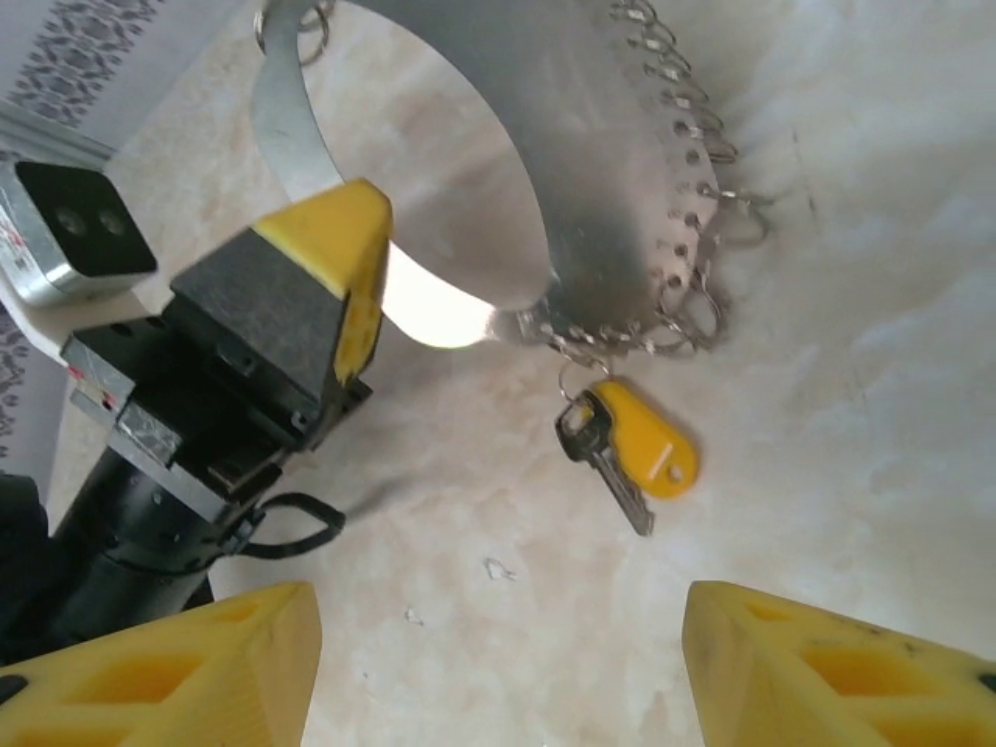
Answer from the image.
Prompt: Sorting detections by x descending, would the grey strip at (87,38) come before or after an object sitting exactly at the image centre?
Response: after

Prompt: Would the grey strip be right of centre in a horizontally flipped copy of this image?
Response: yes

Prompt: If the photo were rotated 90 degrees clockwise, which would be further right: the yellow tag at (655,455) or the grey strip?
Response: the grey strip

